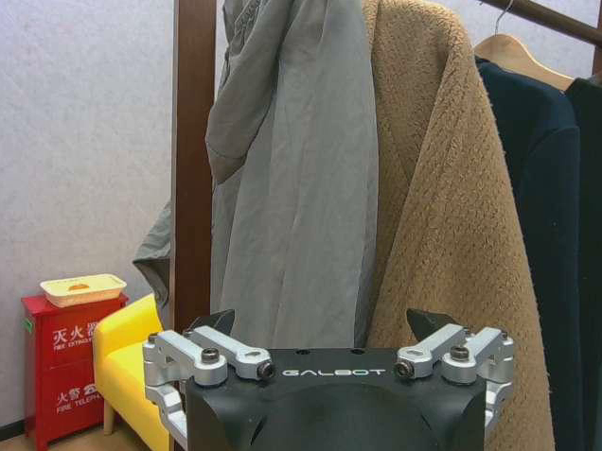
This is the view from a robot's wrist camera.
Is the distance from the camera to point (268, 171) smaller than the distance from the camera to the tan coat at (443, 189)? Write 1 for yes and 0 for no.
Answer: 0
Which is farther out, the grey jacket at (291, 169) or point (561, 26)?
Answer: Point (561, 26) is farther.
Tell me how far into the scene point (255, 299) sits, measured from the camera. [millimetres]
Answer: Somewhere near 291 millimetres.
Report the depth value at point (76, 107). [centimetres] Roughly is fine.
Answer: 163 centimetres, roughly.
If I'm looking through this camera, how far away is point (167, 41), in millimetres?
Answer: 1869 millimetres.
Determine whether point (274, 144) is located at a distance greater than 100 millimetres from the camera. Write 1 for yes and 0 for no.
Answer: 1
